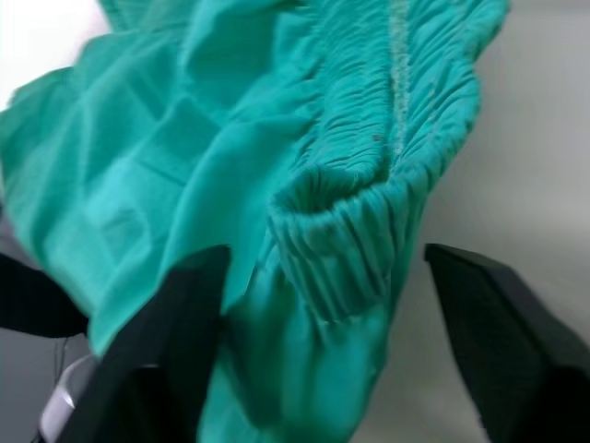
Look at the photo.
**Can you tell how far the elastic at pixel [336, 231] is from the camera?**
6.9 centimetres.

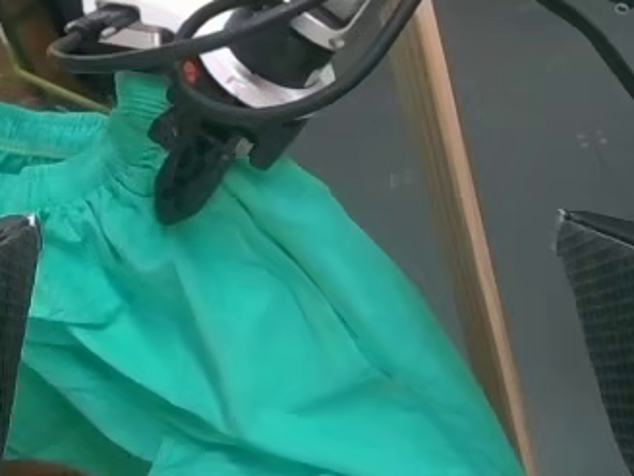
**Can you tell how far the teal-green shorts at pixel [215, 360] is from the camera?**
37.4 centimetres.

